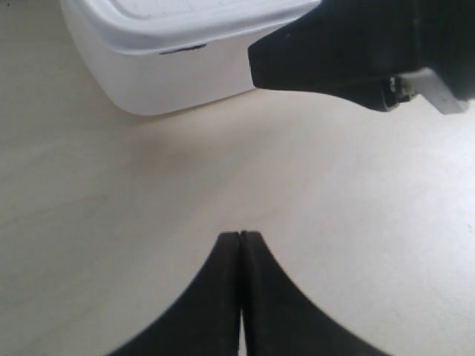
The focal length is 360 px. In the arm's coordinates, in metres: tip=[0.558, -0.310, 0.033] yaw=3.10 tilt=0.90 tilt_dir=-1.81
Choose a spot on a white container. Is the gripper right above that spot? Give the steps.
White container: at (162, 55)
Spot straight below the gripper: (210, 289)
Offset right in the image ≈ -0.034 m
Offset up in the image ≈ 0.086 m
Image right, in the arm's axes = (cos(yaw), sin(yaw)) = (cos(3.10), sin(3.10)) = (-0.999, 0.042)
Image up, in the arm's axes = (-sin(yaw), cos(yaw)) = (-0.042, -0.999)
Move = offset right × image right + offset up × image up = -0.034 × (-0.999, 0.042) + 0.086 × (-0.042, -0.999) = (0.030, -0.087) m
New position = tip + move = (0.558, -0.310) + (0.030, -0.087) = (0.588, -0.397) m
Distance to move = √(0.030² + (-0.087)²) = 0.092 m
Lined up (within 0.02 m)? 0.092 ≥ 0.02, so no
